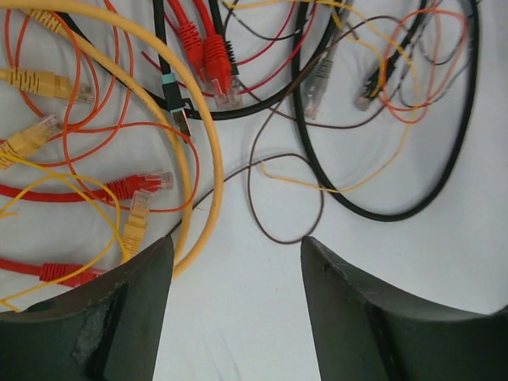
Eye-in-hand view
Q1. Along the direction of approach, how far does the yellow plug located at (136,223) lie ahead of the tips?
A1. 4.3 cm

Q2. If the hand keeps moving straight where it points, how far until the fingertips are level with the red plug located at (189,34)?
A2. 13.1 cm

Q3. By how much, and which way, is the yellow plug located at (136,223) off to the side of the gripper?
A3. 6.3 cm left

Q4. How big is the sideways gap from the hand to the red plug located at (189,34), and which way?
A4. 2.9 cm left

